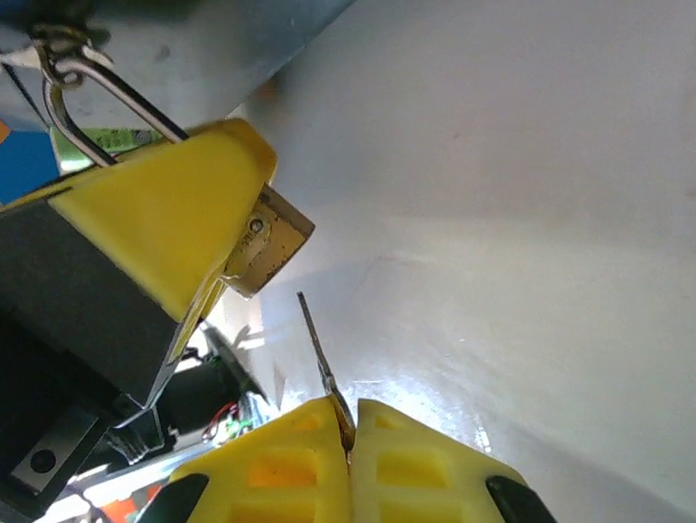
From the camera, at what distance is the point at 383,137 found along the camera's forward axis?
133 millimetres

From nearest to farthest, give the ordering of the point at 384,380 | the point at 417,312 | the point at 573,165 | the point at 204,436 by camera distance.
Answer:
the point at 573,165
the point at 417,312
the point at 384,380
the point at 204,436

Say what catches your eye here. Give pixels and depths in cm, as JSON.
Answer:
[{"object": "small brass-gold padlock", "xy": [266, 247], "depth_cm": 11.3}, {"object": "pale table", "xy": [527, 218], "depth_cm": 9.4}]

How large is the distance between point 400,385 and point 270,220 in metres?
0.08

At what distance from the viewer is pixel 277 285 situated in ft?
0.87

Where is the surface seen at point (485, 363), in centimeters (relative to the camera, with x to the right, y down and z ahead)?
(3.5, 2.6, 11.6)

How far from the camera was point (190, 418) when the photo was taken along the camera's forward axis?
0.42 meters

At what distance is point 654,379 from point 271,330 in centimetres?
24.5

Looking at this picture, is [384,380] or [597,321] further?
[384,380]

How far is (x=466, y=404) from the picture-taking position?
12.7 cm

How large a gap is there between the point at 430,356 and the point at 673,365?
0.07 m

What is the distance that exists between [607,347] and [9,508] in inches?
5.47

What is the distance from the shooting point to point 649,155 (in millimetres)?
70

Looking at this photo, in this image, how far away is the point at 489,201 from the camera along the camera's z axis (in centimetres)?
10.2

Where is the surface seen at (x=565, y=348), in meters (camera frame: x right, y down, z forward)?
(0.045, 0.018, 0.093)

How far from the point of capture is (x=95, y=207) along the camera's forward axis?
0.09 meters

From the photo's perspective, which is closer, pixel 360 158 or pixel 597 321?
pixel 597 321

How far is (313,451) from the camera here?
7.0cm
